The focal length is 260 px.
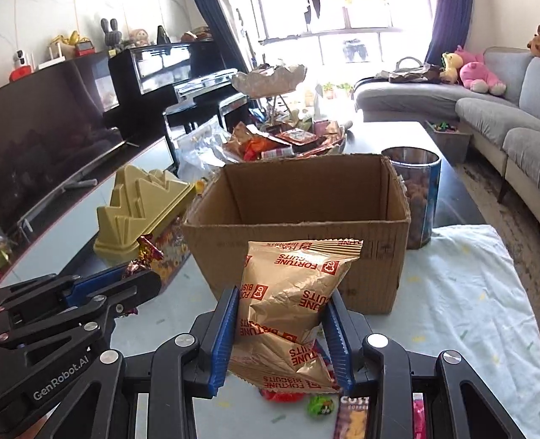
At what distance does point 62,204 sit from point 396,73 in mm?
2406

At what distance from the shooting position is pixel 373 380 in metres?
0.060

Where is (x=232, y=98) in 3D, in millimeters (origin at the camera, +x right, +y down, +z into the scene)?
(-331, -1050, 2087)

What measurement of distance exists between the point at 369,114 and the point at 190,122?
4.714ft

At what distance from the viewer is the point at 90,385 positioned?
49 mm

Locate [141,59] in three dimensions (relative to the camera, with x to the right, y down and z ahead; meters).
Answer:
(-0.922, -1.127, 1.430)

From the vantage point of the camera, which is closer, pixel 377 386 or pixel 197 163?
pixel 377 386

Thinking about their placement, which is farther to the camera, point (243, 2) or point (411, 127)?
point (243, 2)

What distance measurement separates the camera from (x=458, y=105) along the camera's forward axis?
1261mm

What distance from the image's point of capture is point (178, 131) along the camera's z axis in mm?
1915

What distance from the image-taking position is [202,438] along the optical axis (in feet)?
0.650

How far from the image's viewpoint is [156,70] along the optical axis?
161.8 centimetres

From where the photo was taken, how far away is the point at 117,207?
356 millimetres

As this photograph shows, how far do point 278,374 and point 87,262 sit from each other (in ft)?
4.448

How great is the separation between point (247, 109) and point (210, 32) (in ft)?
3.305

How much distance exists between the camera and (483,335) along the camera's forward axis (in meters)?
0.213

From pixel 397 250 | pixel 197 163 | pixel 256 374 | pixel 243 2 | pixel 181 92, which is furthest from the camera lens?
pixel 243 2

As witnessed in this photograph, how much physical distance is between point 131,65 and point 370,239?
1891mm

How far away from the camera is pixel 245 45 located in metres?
2.374

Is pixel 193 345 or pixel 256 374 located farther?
pixel 256 374

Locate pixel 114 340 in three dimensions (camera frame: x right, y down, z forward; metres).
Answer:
(-0.245, 0.187, 0.324)

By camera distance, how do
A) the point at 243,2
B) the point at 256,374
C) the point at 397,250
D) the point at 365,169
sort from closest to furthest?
1. the point at 256,374
2. the point at 397,250
3. the point at 365,169
4. the point at 243,2

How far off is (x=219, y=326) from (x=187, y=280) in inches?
14.01
